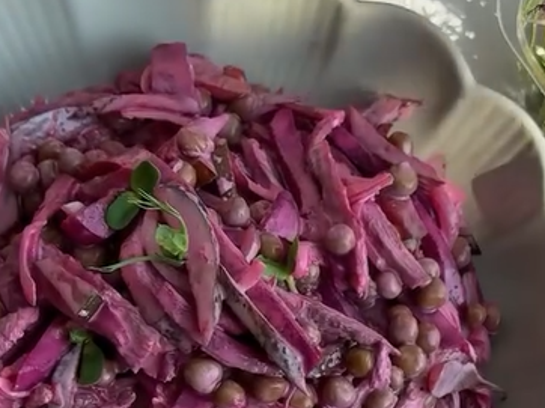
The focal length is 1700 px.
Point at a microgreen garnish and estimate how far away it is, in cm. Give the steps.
Pixel: (140, 204)
Edges: (133, 170), (160, 262)
Apparent span = √((160 − 133)² + (262 − 170)²) = 96 px
Real span ≈ 3.3 cm
Depth = focal length × real span ÷ apparent span = 1700 × 3.3 ÷ 96 = 58.4 cm
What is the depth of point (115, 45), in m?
0.676
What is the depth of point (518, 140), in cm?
65.5
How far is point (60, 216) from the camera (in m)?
0.597
